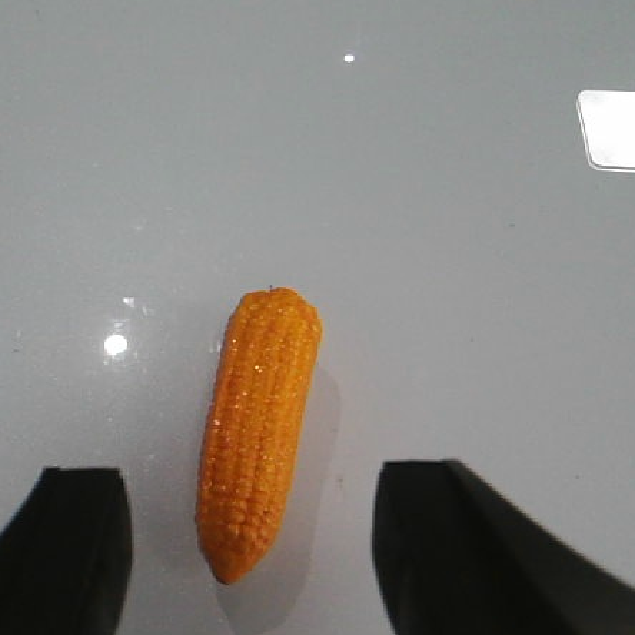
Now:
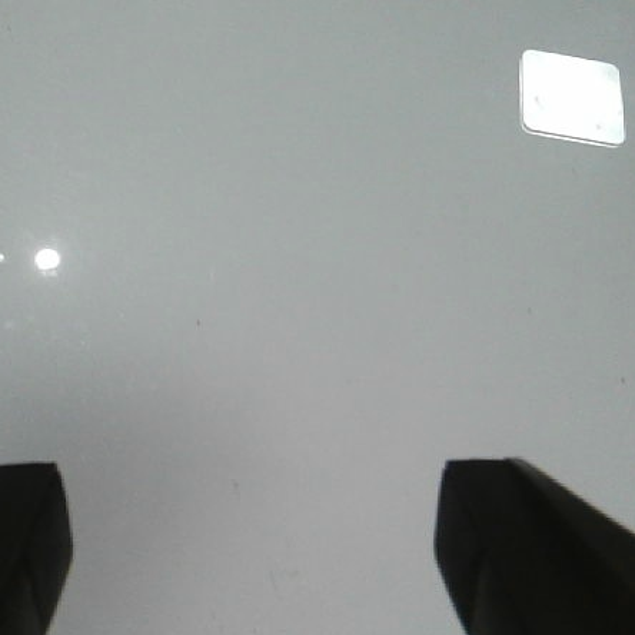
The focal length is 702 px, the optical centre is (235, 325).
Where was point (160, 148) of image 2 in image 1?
[215, 107]
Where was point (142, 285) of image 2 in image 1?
[203, 252]
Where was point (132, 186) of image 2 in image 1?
[185, 149]
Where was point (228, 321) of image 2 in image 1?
[312, 283]
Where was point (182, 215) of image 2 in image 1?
[245, 173]
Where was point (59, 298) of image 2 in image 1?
[106, 274]
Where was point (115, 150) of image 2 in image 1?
[163, 115]
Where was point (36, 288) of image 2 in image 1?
[79, 265]
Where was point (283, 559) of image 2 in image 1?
hidden
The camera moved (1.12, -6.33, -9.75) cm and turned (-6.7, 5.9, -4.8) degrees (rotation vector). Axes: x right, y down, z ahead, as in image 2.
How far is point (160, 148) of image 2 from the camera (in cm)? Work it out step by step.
In image 1: (215, 107)
Lens distortion: small
With the camera's turn undone = (215, 107) rotated by (6.7, -5.9, 4.8) degrees = (163, 7)
Parallax in y = 7 − 148 = -141 px
Pixels from centre = 7 − 325 = -318 px
Depth = (focal length × move down − pixels from centre × move ahead) ÷ parallax = (702 × (-6.33) − (-318) × (-9.75)) ÷ (-141) = (-4443.66 − 3100.5) ÷ (-141) = -7544.16 ÷ (-141) = 53.5 cm
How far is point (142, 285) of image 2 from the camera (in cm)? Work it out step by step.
In image 1: (203, 252)
Lens distortion: small
With the camera's turn undone = (203, 252) rotated by (6.7, -5.9, 4.8) degrees = (139, 161)
Parallax in y = 161 − 285 = -124 px
Pixels from centre = 161 − 325 = -164 px
Depth = (focal length × move down − pixels from centre × move ahead) ÷ parallax = (702 × (-6.33) − (-164) × (-9.75)) ÷ (-124) = (-4443.66 − 1599) ÷ (-124) = -6042.66 ÷ (-124) = 48.7 cm
